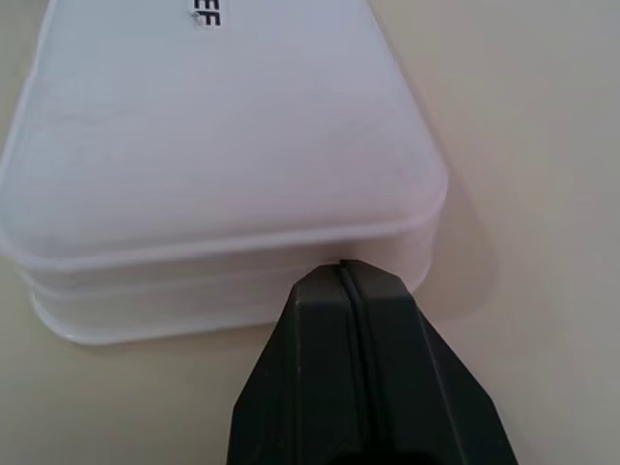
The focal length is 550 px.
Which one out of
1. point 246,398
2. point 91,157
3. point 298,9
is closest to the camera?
point 246,398

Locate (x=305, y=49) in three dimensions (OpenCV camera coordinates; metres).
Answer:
(-0.001, -0.039, 0.116)

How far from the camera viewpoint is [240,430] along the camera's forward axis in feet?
0.201

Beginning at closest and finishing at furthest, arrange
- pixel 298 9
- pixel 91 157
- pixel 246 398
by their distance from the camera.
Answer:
pixel 246 398
pixel 91 157
pixel 298 9

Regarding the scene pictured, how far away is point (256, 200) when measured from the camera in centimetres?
8.7

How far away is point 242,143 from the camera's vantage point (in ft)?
0.311

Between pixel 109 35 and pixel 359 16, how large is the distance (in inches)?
2.19

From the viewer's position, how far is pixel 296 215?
86 mm

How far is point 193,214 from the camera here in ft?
0.278

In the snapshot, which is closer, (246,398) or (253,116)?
(246,398)

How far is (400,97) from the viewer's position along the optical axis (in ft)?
0.355

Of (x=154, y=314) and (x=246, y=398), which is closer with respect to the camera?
(x=246, y=398)

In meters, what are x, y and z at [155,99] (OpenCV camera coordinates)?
(-0.029, -0.025, 0.101)

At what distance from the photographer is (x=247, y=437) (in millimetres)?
60

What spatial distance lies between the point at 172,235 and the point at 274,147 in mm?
24

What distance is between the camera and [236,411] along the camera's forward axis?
6.5 centimetres

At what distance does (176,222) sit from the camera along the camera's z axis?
84mm

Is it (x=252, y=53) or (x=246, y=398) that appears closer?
(x=246, y=398)

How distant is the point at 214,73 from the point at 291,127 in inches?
0.86

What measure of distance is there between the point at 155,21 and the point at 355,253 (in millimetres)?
69

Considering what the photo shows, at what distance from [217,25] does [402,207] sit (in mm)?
60

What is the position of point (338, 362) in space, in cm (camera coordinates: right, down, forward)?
(0.3, 1.5, 6.4)
